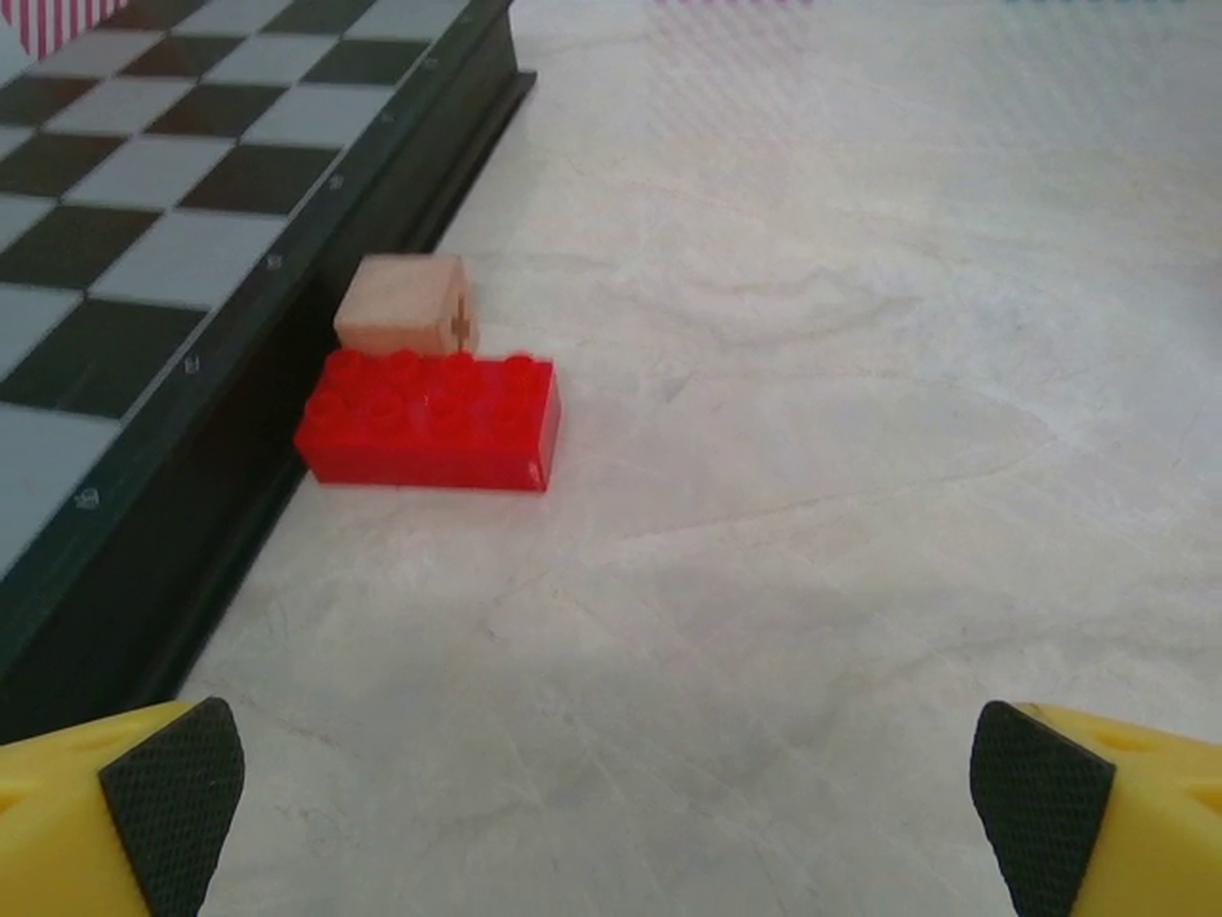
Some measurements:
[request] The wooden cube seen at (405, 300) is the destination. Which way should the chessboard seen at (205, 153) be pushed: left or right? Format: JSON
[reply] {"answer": "right"}
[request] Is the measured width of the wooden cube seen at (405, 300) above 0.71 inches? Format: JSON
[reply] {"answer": true}
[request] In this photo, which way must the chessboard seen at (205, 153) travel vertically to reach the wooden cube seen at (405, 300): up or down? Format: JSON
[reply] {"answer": "down"}
